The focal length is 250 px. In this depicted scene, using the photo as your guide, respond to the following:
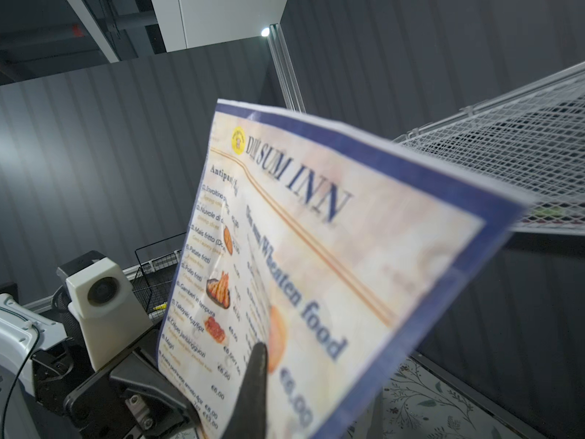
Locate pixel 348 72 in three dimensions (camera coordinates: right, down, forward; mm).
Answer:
(123, -309, 565)

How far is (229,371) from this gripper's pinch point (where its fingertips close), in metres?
0.041

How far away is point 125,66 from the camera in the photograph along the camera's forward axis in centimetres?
65.4

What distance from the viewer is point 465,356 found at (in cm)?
52.9

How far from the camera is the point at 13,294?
31.9 centimetres

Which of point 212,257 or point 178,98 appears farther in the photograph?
point 178,98

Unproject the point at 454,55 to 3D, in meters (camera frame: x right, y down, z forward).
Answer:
(0.227, -0.217, 0.367)

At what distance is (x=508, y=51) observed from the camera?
1.036 feet

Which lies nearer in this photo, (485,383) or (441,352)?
(485,383)

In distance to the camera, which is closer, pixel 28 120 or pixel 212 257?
pixel 212 257

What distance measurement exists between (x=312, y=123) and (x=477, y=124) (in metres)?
0.333

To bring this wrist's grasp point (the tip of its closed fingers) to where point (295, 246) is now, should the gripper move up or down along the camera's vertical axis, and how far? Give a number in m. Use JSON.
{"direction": "up", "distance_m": 0.041}

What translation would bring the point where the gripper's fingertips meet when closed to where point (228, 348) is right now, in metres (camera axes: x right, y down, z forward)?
(-0.024, 0.010, 0.026)

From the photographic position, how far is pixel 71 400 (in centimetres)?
16.4

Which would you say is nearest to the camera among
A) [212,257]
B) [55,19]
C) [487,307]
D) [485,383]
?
[212,257]

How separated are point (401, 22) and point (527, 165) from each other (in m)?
0.298

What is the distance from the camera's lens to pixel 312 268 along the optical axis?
7.6 cm

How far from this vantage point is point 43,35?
5.395 feet

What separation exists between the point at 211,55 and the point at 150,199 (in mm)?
448

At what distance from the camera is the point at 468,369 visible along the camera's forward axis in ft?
1.742

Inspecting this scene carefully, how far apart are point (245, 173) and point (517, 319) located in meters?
0.502

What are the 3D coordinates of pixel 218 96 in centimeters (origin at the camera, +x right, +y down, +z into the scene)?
(-23.1, -35.3, 73.3)

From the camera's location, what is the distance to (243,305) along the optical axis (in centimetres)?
10.9

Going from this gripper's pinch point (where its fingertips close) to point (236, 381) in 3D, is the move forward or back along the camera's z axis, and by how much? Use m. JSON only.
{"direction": "forward", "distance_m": 0.022}

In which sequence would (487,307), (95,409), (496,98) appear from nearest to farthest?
1. (95,409)
2. (496,98)
3. (487,307)

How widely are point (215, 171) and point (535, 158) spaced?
0.310 m
